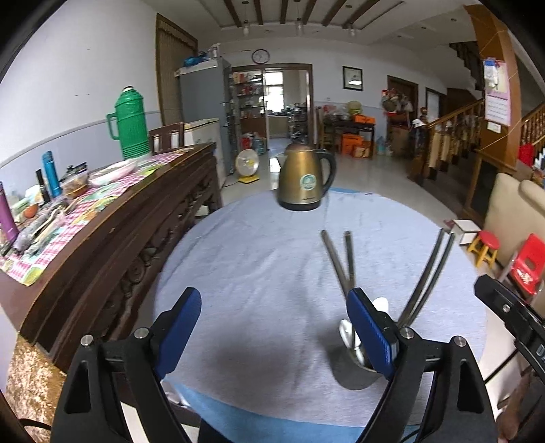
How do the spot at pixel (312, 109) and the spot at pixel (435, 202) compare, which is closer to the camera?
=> The spot at pixel (435, 202)
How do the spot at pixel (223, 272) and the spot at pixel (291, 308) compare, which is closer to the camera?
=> The spot at pixel (291, 308)
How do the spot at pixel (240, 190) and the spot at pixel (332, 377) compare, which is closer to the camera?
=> The spot at pixel (332, 377)
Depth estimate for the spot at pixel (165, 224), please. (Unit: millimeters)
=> 492 millimeters
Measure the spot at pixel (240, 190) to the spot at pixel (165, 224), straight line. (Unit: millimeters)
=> 1985 millimeters
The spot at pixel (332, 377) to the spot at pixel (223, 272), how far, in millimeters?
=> 299 millimeters
